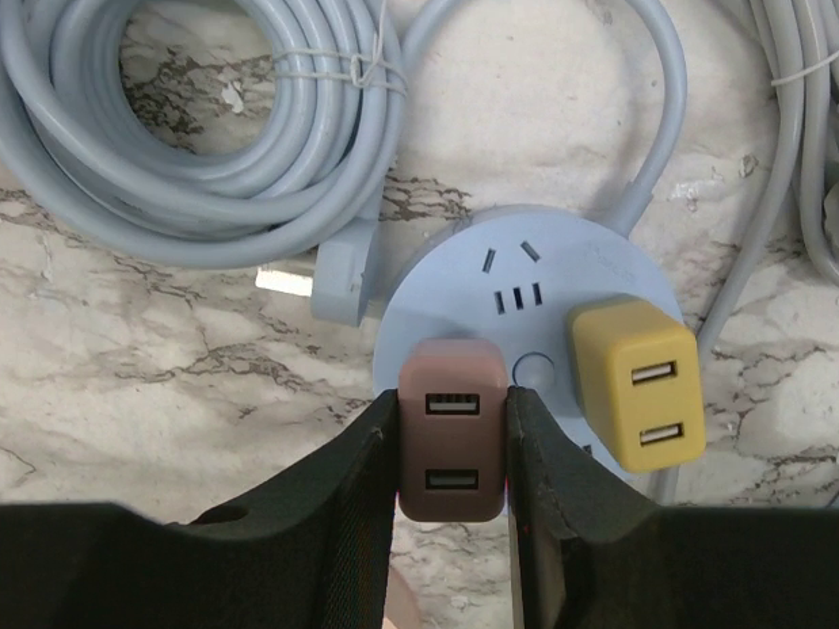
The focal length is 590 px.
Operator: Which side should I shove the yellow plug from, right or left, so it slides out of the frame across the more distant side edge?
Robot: Right.
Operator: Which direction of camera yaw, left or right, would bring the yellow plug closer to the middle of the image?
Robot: Right.
